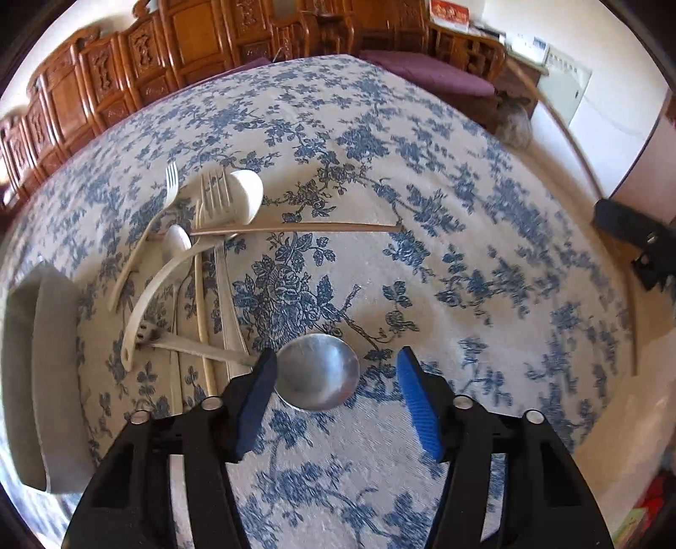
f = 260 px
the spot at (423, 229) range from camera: 0.187 m
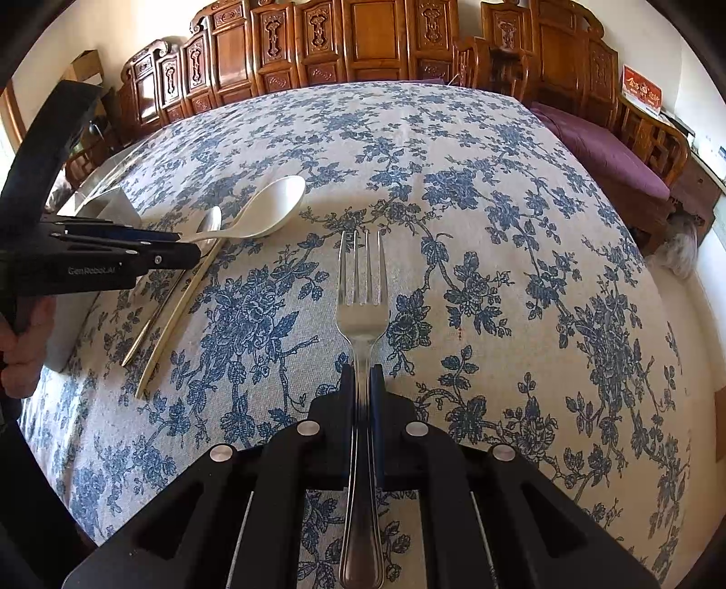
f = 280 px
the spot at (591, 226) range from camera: 0.181 m
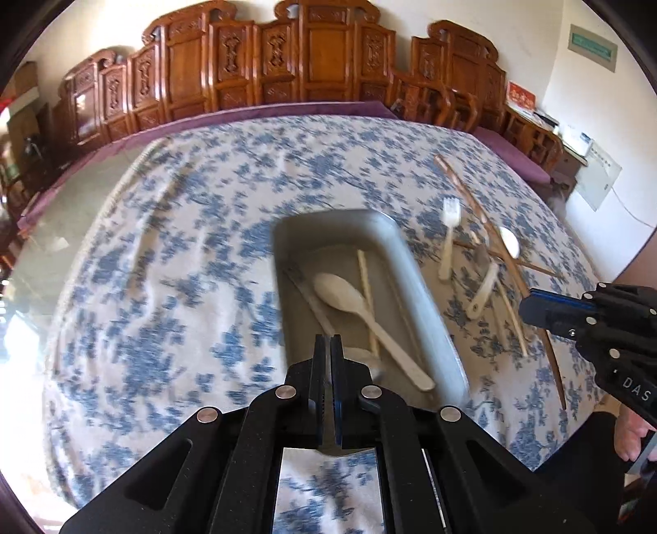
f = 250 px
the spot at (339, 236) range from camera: 0.274 m
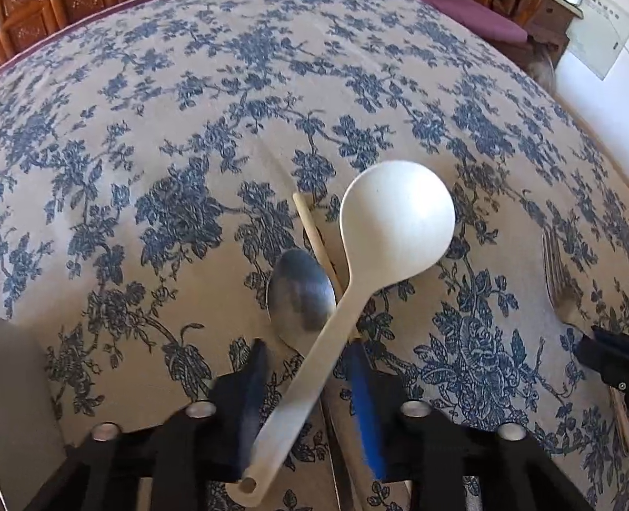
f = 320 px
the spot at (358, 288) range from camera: 0.137 m
